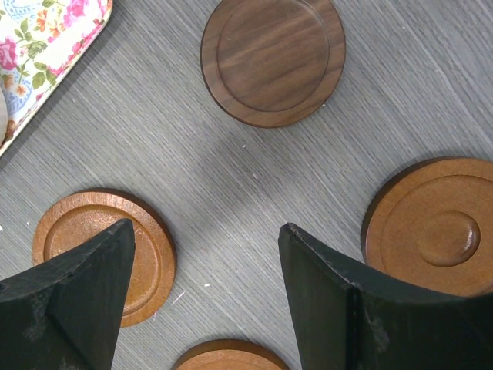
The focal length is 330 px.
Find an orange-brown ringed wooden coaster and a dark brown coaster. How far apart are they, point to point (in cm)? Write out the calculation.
Orange-brown ringed wooden coaster: at (88, 211), depth ≈ 24.0 cm
Dark brown coaster: at (274, 40), depth ≈ 20.4 cm
Gap in the image plane ≈ 16.7 cm
Depth gap = 24.0 − 20.4 = 3.6 cm
Straight-line distance = √(gap in the image plane² + depth gap²) = √(16.7² + 3.6²) = 17.1 cm
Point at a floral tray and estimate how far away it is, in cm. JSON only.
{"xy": [29, 36], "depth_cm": 22.1}
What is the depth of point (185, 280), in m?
0.253
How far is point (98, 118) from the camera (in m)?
0.232
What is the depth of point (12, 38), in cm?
22.2
